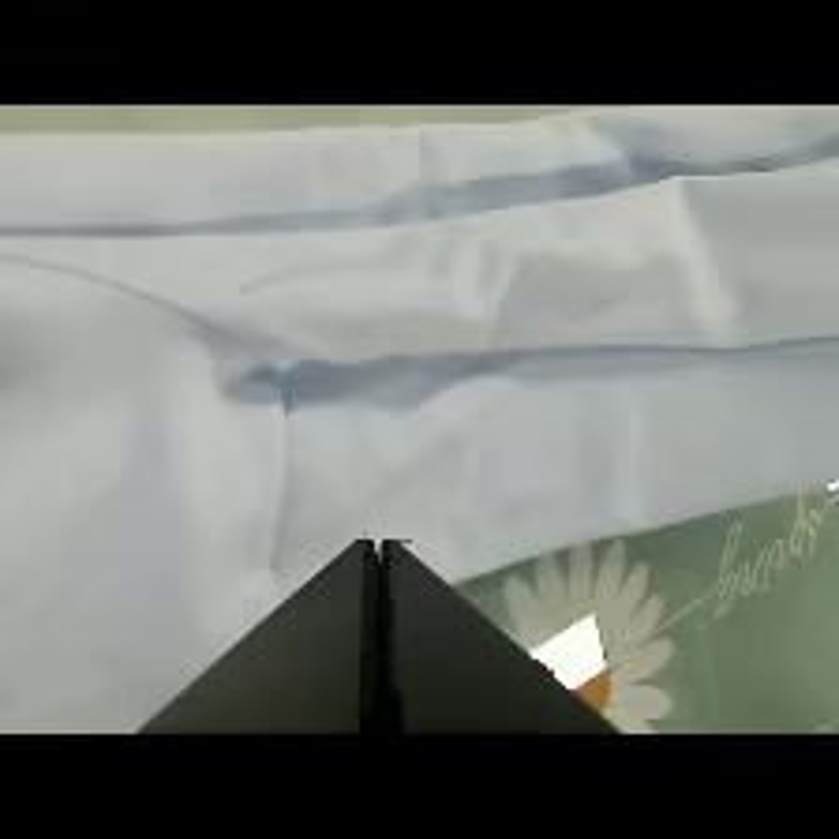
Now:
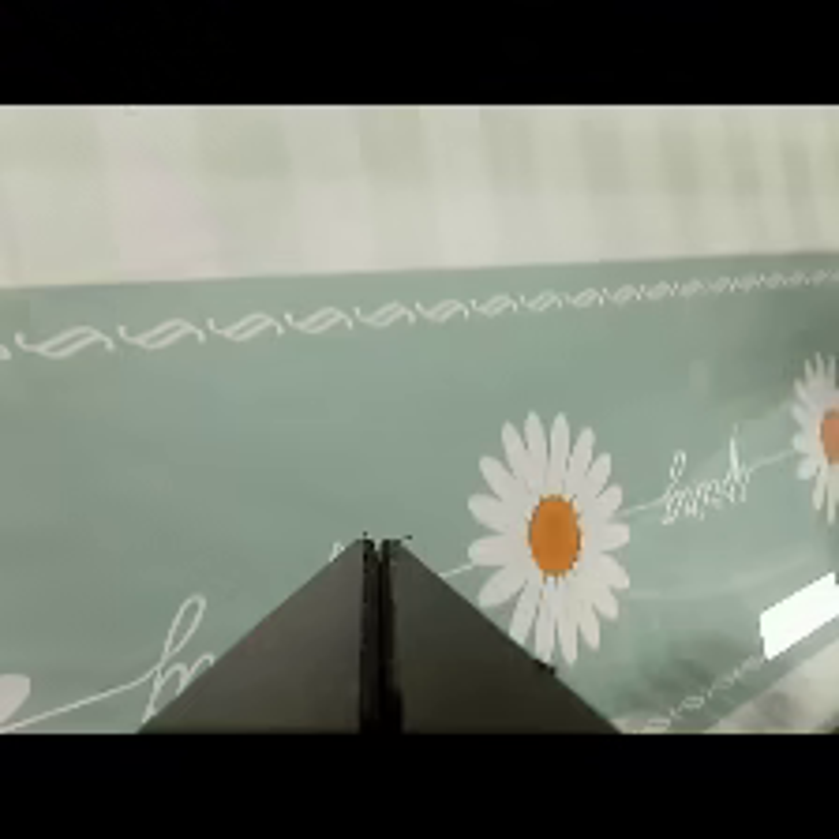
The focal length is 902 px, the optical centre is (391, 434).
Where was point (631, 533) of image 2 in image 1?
[674, 646]
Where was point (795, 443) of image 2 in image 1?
out of view
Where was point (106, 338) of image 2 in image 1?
out of view
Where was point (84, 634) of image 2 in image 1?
out of view
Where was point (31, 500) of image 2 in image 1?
out of view
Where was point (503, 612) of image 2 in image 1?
hidden
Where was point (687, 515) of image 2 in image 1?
[744, 597]
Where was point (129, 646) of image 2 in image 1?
out of view
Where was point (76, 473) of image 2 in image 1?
out of view
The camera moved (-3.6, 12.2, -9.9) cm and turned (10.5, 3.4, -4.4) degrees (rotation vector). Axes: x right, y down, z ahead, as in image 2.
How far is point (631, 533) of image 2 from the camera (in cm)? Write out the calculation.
Same point in image 1: (674, 646)
Lens distortion: small
Corrected for the turn = (674, 646) rotated by (-10.5, -3.4, 4.4) degrees = (608, 846)
Shift in y = 846 - 533 = 313 px
Pixels from centre = 846 - 434 = 412 px
Depth = (focal length × move down - pixels from centre × move ahead) / shift = (902 × 12.2 - 412 × (-9.9)) / 313 = (11004.4 - (-4078.8)) / 313 = 15083.2 / 313 = 48.2 cm
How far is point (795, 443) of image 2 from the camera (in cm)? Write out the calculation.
Same point in image 1: out of view, so can't triangulate
Estimated depth ≈ 61.3 cm
